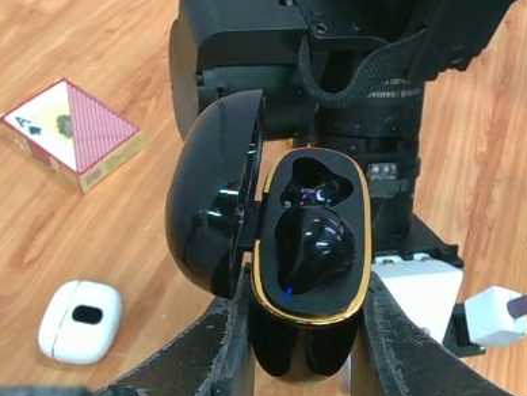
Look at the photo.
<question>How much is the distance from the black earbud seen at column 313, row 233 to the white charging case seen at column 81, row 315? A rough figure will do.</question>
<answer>31cm or so.</answer>
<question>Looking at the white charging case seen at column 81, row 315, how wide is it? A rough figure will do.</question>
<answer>Around 5cm, I'd say.</answer>
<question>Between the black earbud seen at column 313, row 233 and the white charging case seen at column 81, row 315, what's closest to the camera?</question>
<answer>Closer: the black earbud</answer>
